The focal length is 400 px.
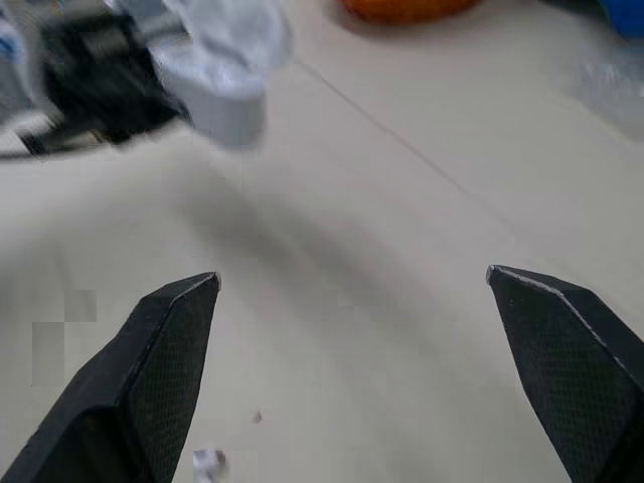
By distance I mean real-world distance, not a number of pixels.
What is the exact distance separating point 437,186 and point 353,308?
0.419 feet

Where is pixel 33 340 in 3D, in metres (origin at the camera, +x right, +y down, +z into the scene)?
(-0.215, 0.073, 0.285)

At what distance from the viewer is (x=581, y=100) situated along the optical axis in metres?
0.356

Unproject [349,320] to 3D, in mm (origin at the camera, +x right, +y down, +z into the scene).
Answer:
(17, 52, 259)

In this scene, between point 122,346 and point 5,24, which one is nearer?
point 122,346

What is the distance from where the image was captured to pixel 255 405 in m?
0.236

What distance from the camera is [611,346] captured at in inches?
2.41

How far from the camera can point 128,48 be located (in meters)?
0.197

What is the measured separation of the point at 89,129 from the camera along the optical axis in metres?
0.199

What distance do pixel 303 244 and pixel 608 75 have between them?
0.337 m

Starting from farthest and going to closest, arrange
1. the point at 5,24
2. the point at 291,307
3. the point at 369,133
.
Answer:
the point at 369,133, the point at 291,307, the point at 5,24

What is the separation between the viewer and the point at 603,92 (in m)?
0.359

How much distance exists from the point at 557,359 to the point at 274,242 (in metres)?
0.251

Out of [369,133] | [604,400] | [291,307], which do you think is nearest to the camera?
[604,400]

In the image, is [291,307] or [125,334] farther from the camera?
[291,307]

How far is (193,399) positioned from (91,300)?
266mm

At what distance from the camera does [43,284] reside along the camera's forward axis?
12.44 inches

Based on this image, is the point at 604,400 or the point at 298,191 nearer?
the point at 604,400

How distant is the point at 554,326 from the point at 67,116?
227mm

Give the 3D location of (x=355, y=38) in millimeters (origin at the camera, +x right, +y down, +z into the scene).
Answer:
(38, -247, 470)

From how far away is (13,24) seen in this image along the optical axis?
0.186m

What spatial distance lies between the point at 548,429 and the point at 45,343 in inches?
12.81

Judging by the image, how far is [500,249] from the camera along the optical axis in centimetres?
27.6
